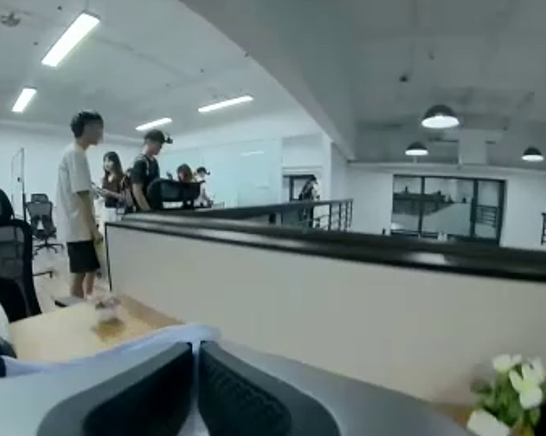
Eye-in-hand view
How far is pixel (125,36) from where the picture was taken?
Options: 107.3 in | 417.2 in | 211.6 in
107.3 in
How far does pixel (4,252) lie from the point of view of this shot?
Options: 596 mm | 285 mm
596 mm
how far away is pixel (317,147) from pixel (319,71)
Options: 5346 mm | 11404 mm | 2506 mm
2506 mm
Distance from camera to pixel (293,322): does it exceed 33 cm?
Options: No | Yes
Yes
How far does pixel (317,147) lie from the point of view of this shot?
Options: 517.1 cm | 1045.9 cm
517.1 cm
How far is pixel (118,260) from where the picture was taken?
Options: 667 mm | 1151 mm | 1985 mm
667 mm
